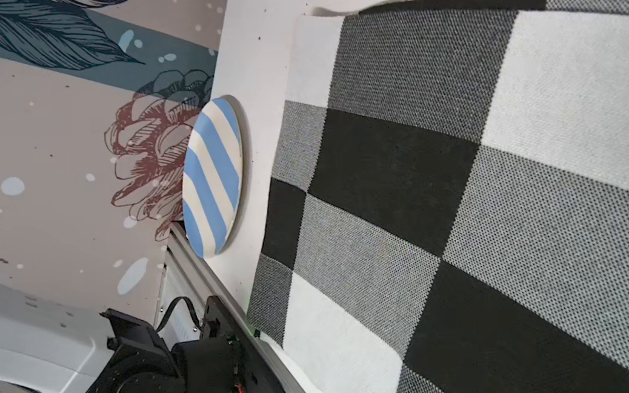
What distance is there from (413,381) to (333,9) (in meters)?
0.32

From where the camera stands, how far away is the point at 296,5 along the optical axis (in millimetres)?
455

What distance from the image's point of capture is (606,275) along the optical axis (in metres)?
0.17

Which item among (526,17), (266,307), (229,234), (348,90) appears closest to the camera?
(526,17)

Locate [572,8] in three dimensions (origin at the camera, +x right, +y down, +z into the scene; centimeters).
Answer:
(14.0, -9.6, 20.3)

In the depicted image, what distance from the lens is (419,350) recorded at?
267mm

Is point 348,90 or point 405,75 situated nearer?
point 405,75

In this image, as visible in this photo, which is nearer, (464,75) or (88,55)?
(464,75)

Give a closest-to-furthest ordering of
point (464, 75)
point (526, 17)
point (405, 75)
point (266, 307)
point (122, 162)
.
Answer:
1. point (526, 17)
2. point (464, 75)
3. point (405, 75)
4. point (266, 307)
5. point (122, 162)

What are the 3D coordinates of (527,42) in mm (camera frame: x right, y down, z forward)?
(124, -84, 221)

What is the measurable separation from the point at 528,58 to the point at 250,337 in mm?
402

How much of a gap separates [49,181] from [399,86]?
1.772 ft

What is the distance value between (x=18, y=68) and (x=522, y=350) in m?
0.65

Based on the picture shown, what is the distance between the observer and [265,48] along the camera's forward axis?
1.661 ft

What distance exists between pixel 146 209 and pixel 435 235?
1.852 ft

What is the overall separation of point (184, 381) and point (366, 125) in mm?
298

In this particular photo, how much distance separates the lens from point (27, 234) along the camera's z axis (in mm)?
656

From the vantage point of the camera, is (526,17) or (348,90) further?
(348,90)

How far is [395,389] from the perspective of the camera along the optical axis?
0.28m

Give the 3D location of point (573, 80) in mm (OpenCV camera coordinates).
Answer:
(138, -58, 197)

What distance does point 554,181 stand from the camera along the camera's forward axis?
7.94 inches

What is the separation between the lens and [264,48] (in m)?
0.51

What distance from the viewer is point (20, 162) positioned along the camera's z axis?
2.057 ft
